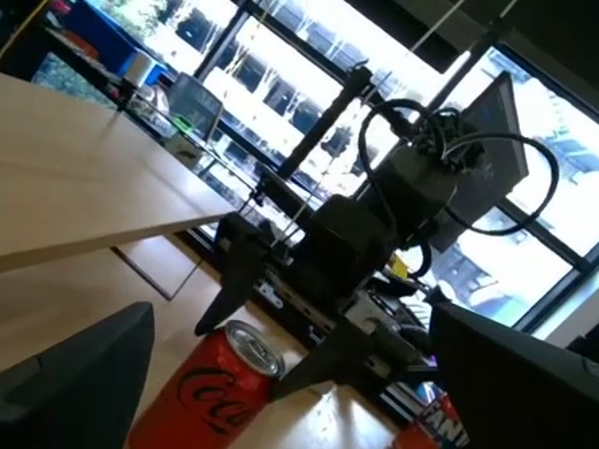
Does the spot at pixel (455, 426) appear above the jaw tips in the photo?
No.
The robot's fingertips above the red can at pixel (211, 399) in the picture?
Yes.
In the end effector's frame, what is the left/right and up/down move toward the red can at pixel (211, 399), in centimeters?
You'd move 3.6 cm to the left and 13.8 cm down.
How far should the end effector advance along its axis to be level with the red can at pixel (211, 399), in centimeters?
Approx. 13.6 cm.
